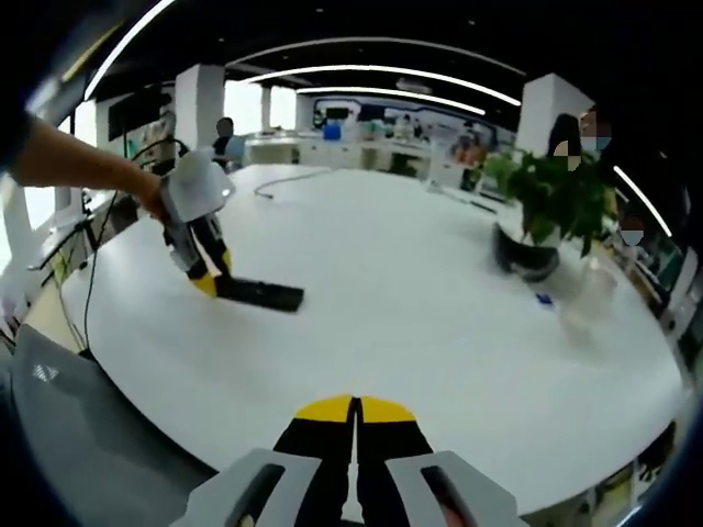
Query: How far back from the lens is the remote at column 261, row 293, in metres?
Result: Approx. 0.304 meters
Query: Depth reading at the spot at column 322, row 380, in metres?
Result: Approx. 0.225 meters
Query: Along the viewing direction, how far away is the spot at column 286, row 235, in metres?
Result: Approx. 0.461 meters
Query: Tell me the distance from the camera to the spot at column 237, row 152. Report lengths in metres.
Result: Approx. 1.953 meters
